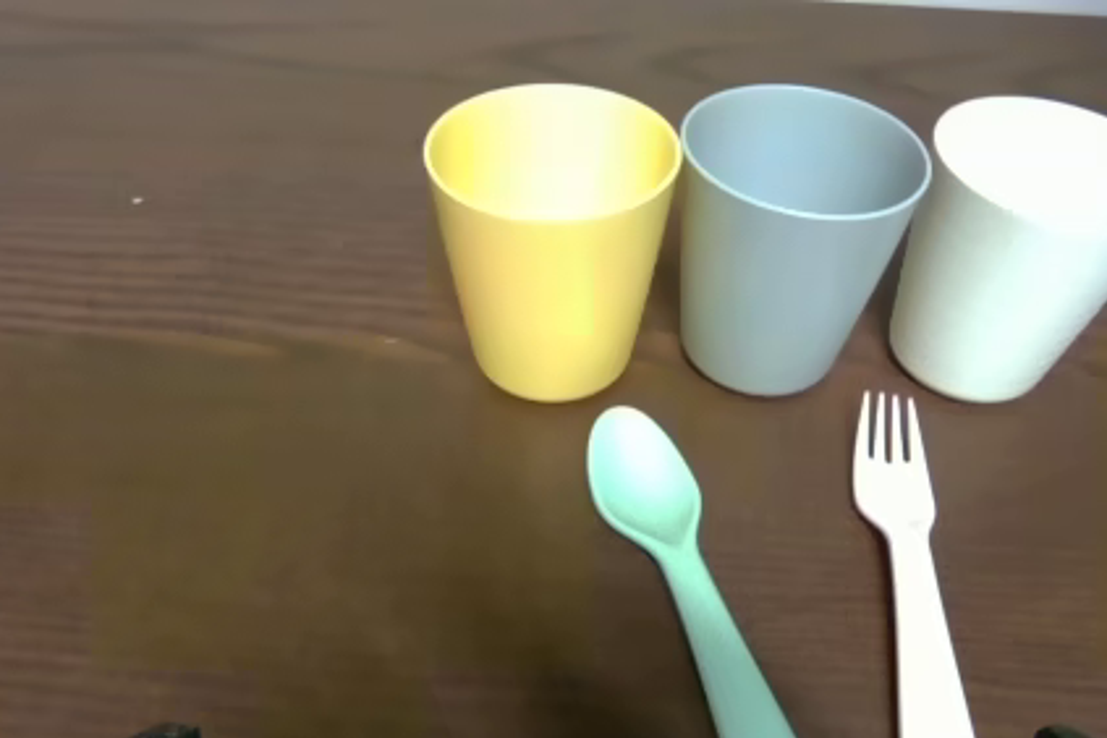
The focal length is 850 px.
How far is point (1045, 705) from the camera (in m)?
0.233
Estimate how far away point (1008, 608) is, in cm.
25.3
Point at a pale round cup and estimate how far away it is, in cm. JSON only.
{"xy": [1079, 184], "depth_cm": 28.8}
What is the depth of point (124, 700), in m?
0.221
